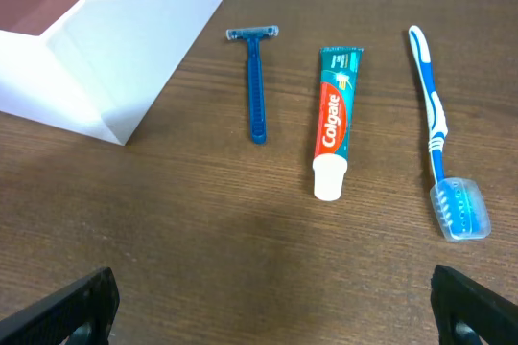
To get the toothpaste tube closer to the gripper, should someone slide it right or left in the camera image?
left
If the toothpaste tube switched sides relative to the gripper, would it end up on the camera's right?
no
